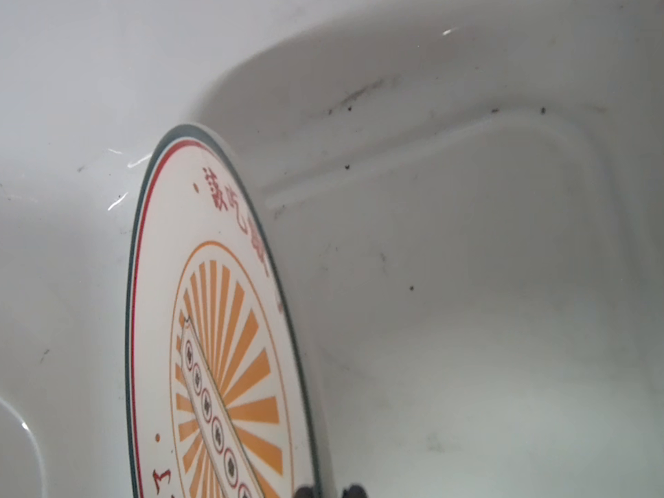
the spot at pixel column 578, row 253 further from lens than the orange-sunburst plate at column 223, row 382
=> No
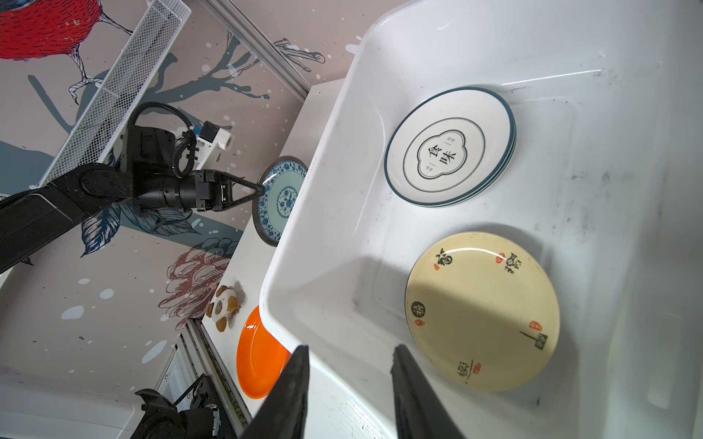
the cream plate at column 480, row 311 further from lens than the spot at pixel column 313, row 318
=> No
